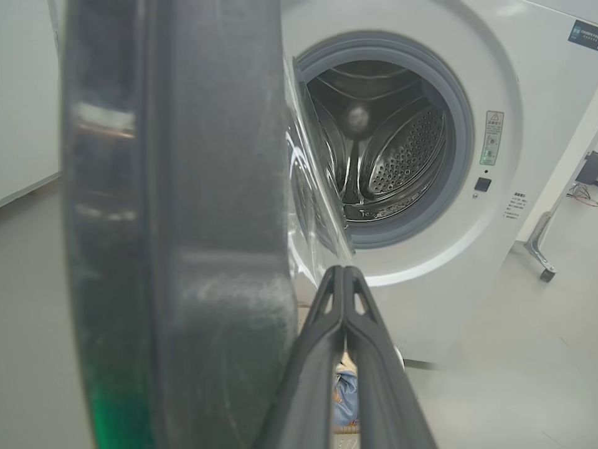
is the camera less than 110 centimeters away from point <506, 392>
yes
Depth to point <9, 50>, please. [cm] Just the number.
88.3
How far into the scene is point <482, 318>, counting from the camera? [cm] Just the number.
86.2
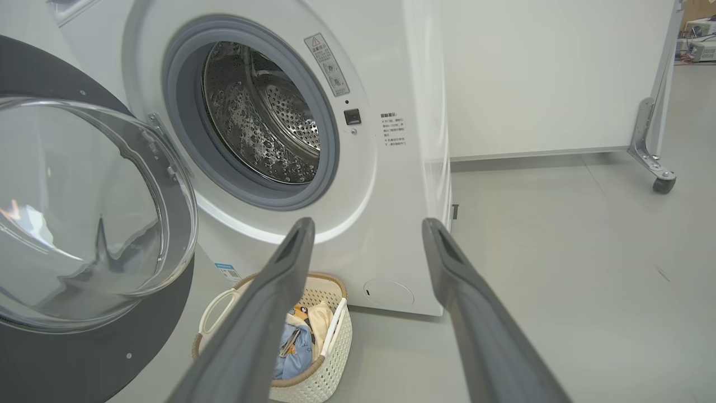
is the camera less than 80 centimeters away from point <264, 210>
yes
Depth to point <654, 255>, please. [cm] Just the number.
59.4
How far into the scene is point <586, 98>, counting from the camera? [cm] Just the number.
79.7
